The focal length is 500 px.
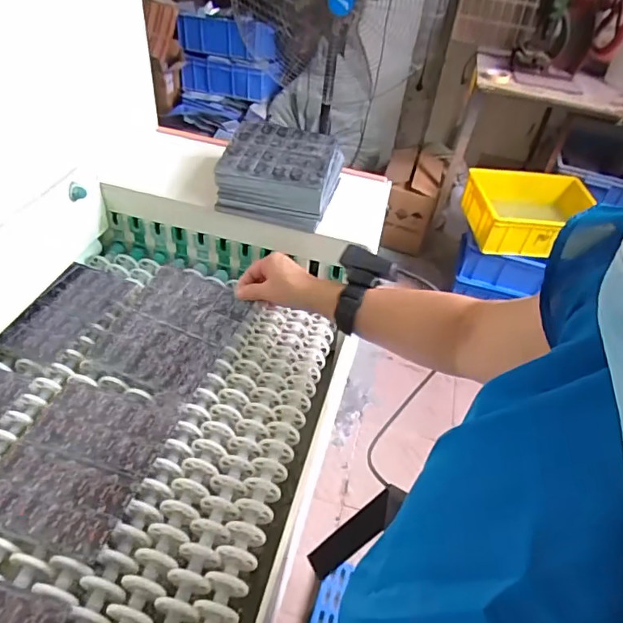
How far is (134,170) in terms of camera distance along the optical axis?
2.904 feet

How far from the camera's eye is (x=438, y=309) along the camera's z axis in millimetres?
527

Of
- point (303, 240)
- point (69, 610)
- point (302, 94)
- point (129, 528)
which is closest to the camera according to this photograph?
point (69, 610)

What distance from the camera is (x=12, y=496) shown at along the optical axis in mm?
506

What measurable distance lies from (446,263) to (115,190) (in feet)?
5.879

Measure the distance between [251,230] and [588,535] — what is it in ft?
2.023

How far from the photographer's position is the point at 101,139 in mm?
853

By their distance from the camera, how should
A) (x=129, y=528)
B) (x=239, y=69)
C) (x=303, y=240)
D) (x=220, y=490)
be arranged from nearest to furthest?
(x=129, y=528)
(x=220, y=490)
(x=303, y=240)
(x=239, y=69)

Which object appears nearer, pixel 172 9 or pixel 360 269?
pixel 360 269

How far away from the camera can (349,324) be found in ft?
2.001

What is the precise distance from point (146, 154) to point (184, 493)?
1.925ft

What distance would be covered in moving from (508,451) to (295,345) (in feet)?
1.536

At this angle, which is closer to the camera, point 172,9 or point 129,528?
point 129,528

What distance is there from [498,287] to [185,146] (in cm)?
148.3

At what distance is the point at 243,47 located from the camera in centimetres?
241.5

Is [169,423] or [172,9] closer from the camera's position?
[169,423]

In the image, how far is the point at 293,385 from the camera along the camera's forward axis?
656mm

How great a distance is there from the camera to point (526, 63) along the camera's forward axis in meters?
1.784

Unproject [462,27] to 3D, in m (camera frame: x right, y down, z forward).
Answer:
(0.612, -1.150, 1.987)

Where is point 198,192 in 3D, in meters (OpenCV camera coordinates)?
(-0.163, -0.172, 0.730)

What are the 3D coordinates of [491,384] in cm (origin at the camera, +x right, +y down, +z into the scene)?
(11.0, 4.5, 30.3)

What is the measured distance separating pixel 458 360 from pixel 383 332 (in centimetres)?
9.4

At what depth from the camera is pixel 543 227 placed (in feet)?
5.948
